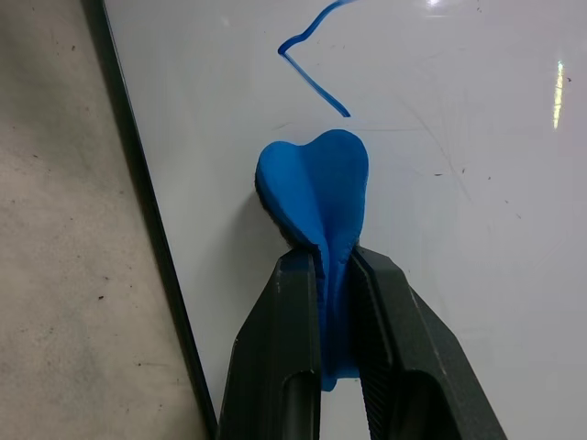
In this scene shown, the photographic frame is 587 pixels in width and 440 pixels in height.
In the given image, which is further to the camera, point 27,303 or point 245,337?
point 27,303

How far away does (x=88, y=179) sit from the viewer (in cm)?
11.8

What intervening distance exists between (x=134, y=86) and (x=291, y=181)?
7.2 centimetres

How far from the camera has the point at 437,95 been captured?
0.120 m

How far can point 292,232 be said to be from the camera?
3.88 inches

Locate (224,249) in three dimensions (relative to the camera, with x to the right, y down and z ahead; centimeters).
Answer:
(-2.1, 1.0, 12.0)

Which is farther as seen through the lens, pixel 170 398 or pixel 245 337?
pixel 170 398

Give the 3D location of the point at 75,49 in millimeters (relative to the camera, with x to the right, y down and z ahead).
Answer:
(-76, -61, 128)

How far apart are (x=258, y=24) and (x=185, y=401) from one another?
0.133 m

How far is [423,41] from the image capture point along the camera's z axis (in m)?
0.122

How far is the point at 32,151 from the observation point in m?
0.105

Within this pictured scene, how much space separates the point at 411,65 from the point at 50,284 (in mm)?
130

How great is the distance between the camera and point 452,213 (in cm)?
11.7

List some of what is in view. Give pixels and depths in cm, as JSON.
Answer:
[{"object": "eraser", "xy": [316, 197], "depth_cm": 10.3}]

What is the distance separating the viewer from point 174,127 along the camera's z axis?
12.6cm

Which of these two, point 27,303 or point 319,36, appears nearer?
point 27,303

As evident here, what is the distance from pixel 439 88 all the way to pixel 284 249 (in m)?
0.075

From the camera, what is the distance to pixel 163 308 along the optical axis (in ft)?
0.419
